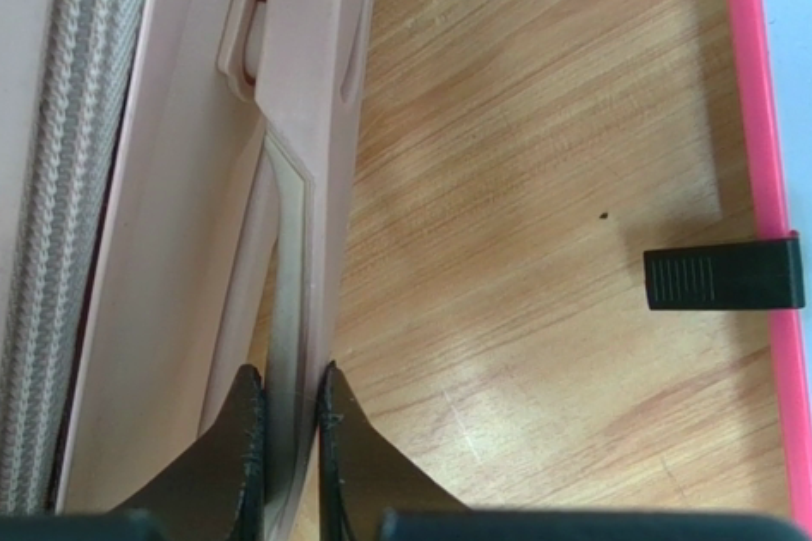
Sanity check: how long is the black ribbed clip really? Round it. Use a full sentence. Answer: Measured end to end, the black ribbed clip is approximately 3 cm.
narrower than 3 cm, the black ribbed clip? Answer: Yes
How far from the camera would you say the black ribbed clip is? Round it. Use a full sentence. Answer: In this image, the depth of the black ribbed clip is roughly 14 cm.
